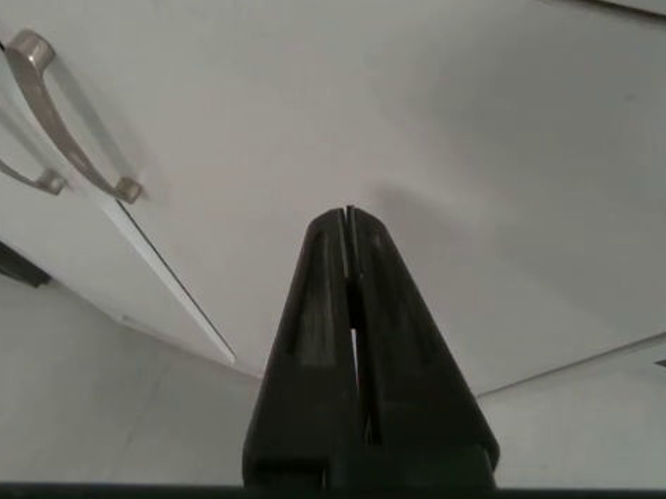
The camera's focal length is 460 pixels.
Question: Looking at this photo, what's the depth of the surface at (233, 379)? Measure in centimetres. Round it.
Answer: The surface at (233, 379) sits about 92 cm away.

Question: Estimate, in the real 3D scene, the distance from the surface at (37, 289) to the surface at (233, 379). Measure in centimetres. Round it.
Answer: Close to 49 cm.

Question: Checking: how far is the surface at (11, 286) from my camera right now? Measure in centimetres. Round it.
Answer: I'd estimate 98 cm.

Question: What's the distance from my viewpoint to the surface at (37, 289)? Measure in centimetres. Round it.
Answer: The surface at (37, 289) sits about 98 cm away.

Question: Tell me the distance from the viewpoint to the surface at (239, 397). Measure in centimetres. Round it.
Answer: Roughly 91 cm.

